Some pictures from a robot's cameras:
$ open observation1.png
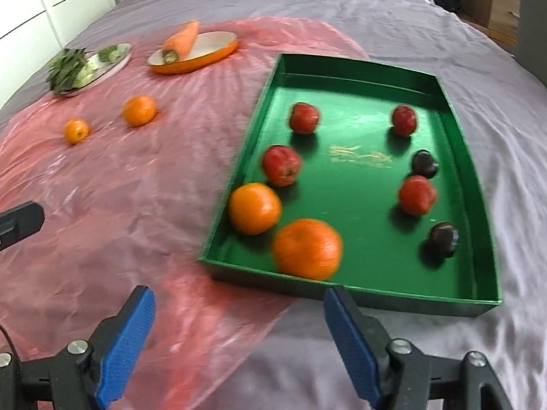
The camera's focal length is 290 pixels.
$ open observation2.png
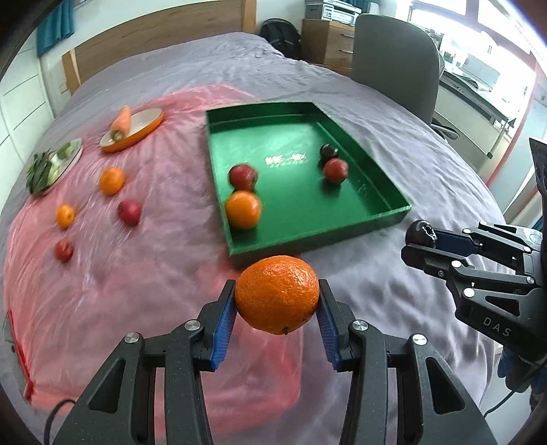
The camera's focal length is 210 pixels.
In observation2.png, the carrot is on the left.
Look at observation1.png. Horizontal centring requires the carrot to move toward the right.
